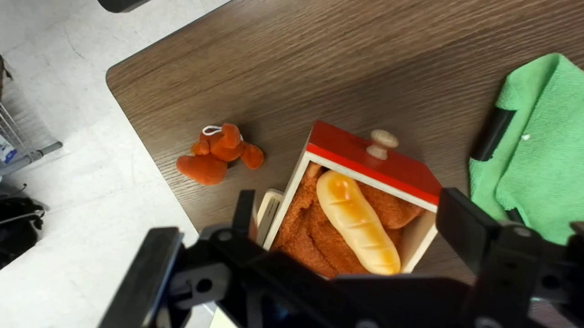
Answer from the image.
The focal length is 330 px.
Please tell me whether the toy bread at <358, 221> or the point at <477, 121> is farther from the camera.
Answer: the point at <477, 121>
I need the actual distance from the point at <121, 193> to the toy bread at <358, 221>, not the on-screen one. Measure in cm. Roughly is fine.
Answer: 128 cm
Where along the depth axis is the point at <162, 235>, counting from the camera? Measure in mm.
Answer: 110 mm
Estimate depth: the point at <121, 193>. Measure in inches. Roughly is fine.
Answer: 52 in
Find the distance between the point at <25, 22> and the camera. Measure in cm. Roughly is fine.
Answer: 108 cm
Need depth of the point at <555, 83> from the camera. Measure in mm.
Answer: 257 mm
